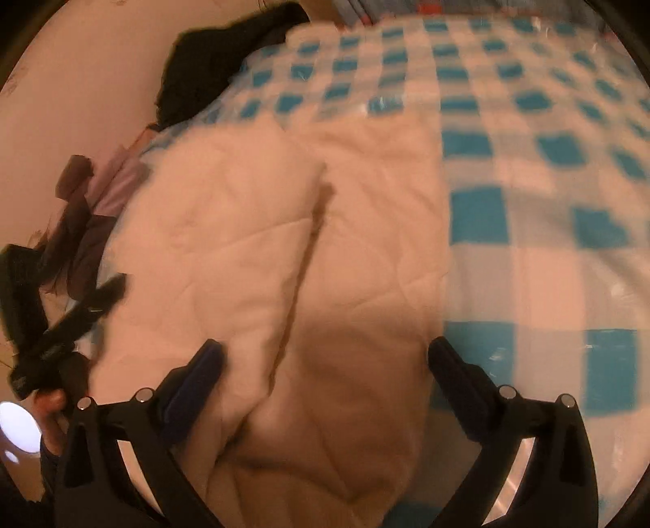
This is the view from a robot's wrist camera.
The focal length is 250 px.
### Give me the depth of the spot at (473, 416). Give it in mm.
62 millimeters.

### Give me the depth of the spot at (448, 182). Give it in mm.
172 millimeters.

### Give me the depth of the spot at (461, 346). Give it in mm.
114 millimeters.

